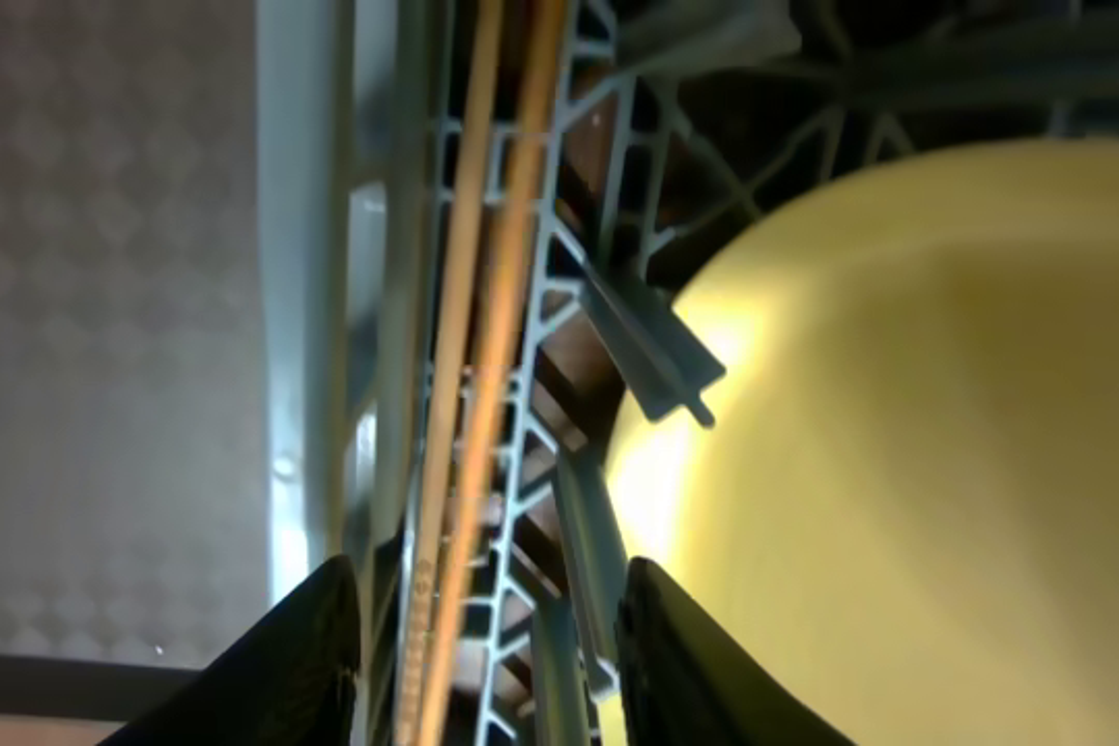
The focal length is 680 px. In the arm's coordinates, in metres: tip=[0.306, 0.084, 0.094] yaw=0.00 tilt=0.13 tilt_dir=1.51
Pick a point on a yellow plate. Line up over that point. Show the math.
Yellow plate: at (904, 417)
Spot straight below the gripper: (482, 397)
Offset right in the image ≈ 0.117 m
Offset up in the image ≈ -0.006 m
Image right, in the arm's axes = (cos(yaw), sin(yaw)) = (cos(0.00), sin(0.00)) = (1.000, 0.000)
Image up, in the arm's axes = (-sin(yaw), cos(yaw)) = (0.000, 1.000)
Move = offset right × image right + offset up × image up = 0.117 × (1.000, 0.000) + (-0.006) × (0.000, 1.000) = (0.117, -0.006) m
Target = tip + move = (0.306, 0.084) + (0.117, -0.006) = (0.423, 0.078) m
Distance to move = √(0.117² + (-0.006)²) = 0.117 m
Lined up already (within 0.02 m)? 0.117 ≥ 0.02, so no
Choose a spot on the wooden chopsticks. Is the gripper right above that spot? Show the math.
Wooden chopsticks: at (490, 311)
Spot straight below the gripper: (482, 397)
Offset right in the image ≈ 0.002 m
Offset up in the image ≈ 0.024 m
Image right, in the arm's axes = (cos(yaw), sin(yaw)) = (cos(0.00), sin(0.00)) = (1.000, 0.000)
Image up, in the arm's axes = (-sin(yaw), cos(yaw)) = (0.000, 1.000)
Move = offset right × image right + offset up × image up = 0.002 × (1.000, 0.000) + 0.024 × (0.000, 1.000) = (0.002, 0.024) m
Target = tip + move = (0.306, 0.084) + (0.002, 0.024) = (0.308, 0.108) m
Distance to move = √(0.002² + 0.024²) = 0.024 m
Lined up (within 0.02 m)? 0.024 ≥ 0.02, so no
